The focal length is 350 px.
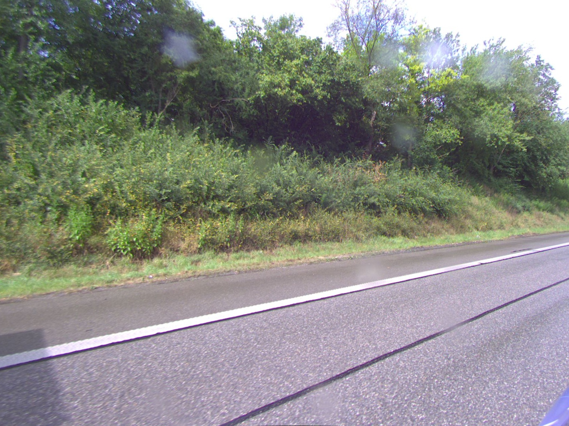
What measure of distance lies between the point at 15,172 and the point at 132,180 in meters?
2.97

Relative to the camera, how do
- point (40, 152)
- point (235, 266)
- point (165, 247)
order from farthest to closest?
point (40, 152) → point (165, 247) → point (235, 266)

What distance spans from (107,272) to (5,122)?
20.7ft

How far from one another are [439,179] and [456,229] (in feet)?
10.6

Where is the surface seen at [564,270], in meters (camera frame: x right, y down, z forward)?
(6.97, 1.39, 8.53)

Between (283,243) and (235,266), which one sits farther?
(283,243)

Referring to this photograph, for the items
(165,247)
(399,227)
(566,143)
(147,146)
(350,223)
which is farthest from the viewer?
(566,143)

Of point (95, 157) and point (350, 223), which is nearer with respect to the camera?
point (95, 157)

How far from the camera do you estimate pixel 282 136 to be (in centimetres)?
2025

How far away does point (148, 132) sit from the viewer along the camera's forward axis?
580 inches

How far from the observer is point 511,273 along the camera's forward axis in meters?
8.27

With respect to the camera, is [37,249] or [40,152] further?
[40,152]

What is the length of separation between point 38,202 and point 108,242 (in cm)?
223

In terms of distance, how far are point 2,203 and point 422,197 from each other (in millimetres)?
20450

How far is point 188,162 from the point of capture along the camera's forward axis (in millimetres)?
14434

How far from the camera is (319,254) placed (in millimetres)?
11883

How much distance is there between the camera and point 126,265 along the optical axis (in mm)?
9730

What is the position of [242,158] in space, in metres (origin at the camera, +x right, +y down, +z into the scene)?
(-1.85, -2.32, 15.77)

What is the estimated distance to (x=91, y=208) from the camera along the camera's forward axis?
10.6 metres

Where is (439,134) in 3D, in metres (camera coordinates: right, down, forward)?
(12.20, -5.97, 27.16)

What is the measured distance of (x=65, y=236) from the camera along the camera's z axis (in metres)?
9.37

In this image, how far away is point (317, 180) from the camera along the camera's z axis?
17.6 metres

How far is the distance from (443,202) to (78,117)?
20403mm
